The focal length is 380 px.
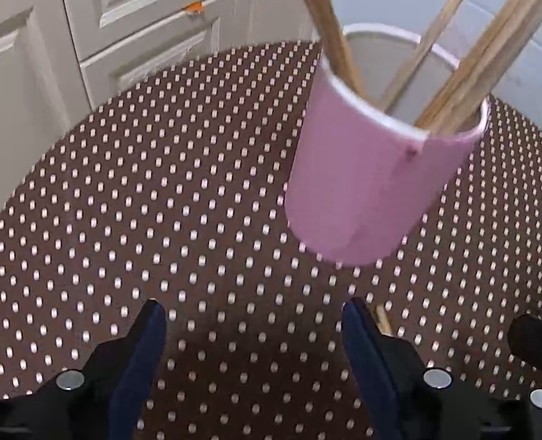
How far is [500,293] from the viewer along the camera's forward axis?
213 millimetres

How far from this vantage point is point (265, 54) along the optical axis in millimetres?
310

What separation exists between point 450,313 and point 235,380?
0.129m

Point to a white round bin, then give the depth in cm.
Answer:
(381, 46), 16.9 cm

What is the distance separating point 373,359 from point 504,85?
0.877 meters

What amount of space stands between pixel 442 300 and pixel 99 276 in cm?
19.6

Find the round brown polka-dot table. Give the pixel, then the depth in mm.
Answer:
(160,224), 212 mm

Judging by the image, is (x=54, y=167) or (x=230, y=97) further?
(x=230, y=97)

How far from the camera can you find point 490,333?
19.8 centimetres

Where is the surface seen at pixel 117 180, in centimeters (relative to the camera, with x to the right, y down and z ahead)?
(-9.6, -2.5, 22.4)

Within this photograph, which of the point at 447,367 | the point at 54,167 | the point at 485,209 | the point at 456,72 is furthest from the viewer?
the point at 485,209

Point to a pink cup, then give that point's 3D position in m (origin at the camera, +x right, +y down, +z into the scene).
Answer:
(374, 181), at (0.042, -0.015, 0.150)

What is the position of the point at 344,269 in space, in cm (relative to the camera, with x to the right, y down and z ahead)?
(4.1, 2.8, 21.1)

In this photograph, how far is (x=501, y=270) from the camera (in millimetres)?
222

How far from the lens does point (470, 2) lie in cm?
75.0

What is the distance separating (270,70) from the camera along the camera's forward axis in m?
0.297

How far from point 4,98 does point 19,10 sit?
13.8cm

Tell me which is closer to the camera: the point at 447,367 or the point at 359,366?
the point at 359,366

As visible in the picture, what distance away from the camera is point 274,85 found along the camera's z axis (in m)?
0.287

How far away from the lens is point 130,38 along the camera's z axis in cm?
58.9
